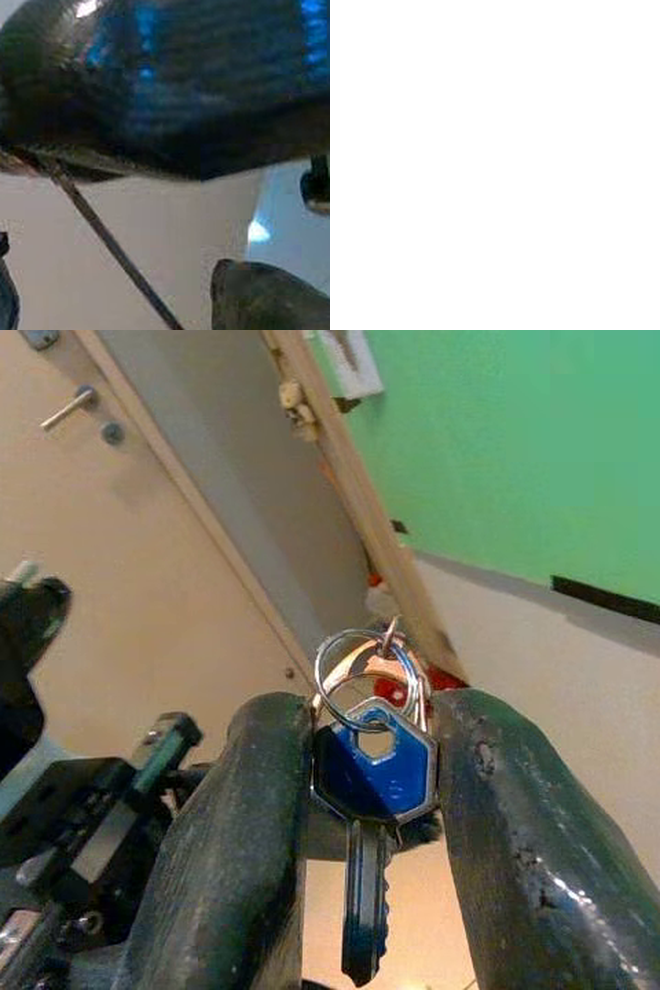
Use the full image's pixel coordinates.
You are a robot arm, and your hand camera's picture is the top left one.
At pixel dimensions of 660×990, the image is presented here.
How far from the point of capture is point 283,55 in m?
0.072

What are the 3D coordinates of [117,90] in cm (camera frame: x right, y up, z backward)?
(-0.5, 0.7, -6.5)

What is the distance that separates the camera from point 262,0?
7.1 cm

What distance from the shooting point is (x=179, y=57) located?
0.067m

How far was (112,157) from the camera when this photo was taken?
6.9 cm

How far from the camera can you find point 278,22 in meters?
0.071

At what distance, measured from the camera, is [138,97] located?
0.217 feet

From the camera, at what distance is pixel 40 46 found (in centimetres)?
6.6

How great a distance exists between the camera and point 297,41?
72 mm

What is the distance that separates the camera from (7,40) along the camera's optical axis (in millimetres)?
69
